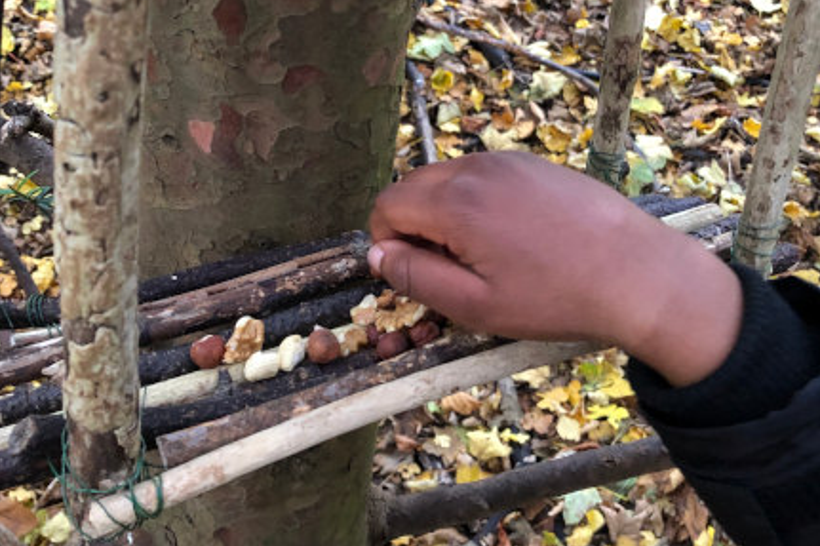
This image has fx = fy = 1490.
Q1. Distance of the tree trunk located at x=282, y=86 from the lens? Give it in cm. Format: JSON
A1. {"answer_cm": 71.4}

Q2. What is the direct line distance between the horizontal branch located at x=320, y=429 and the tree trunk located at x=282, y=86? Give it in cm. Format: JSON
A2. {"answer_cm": 16.8}

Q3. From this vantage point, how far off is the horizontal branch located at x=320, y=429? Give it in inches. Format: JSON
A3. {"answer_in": 24.9}

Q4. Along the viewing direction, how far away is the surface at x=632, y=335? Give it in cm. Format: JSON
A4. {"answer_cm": 62.2}

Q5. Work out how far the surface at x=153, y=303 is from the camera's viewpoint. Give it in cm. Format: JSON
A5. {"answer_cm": 72.0}

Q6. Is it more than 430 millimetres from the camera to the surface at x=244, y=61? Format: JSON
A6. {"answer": true}

